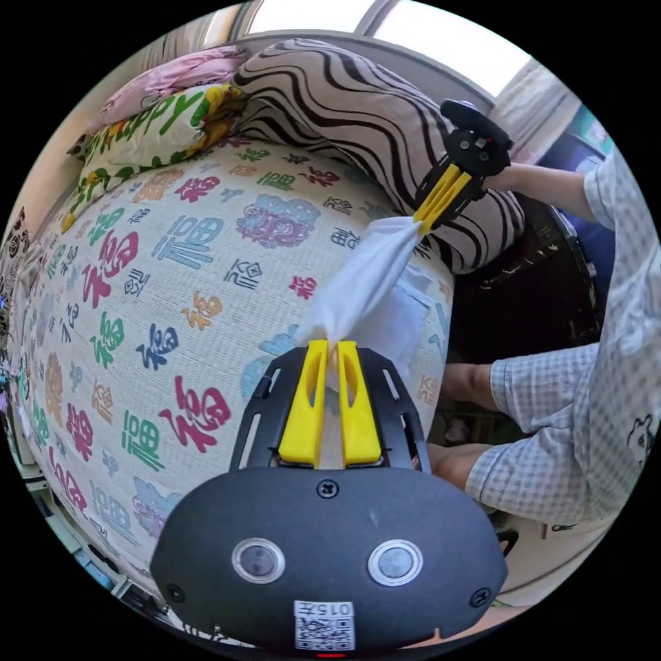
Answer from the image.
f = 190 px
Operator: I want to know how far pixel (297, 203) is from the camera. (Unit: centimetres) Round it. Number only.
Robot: 42
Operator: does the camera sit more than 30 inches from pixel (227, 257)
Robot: No.
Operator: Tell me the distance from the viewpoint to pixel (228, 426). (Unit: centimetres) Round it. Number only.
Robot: 26
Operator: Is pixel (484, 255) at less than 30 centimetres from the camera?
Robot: No.
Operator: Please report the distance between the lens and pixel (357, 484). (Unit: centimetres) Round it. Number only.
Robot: 5
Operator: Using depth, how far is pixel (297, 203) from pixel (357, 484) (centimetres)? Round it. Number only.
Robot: 55
